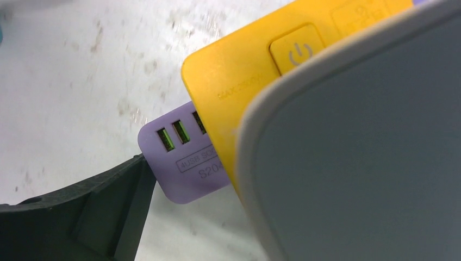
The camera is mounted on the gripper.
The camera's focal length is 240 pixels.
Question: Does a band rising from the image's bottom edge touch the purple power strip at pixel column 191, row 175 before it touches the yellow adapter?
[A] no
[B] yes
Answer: [B] yes

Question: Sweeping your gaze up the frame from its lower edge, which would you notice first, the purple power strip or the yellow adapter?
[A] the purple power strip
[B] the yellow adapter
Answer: [A] the purple power strip

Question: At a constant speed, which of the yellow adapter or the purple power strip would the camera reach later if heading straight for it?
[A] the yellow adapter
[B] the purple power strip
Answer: [B] the purple power strip

